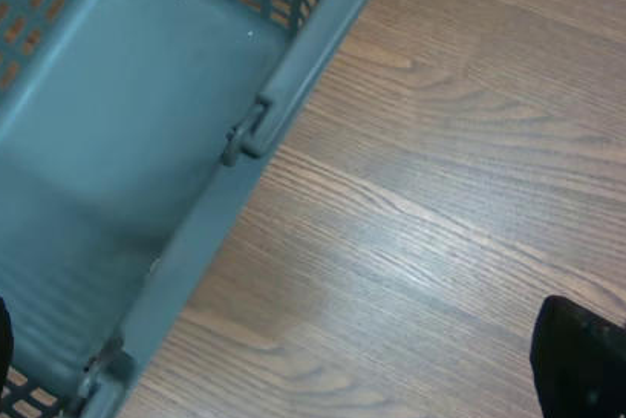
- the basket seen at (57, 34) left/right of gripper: left
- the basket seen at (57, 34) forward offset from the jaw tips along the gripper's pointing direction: 39.5 centimeters
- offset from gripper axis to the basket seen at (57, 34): left: 19.3 centimeters, then down: 3.6 centimeters
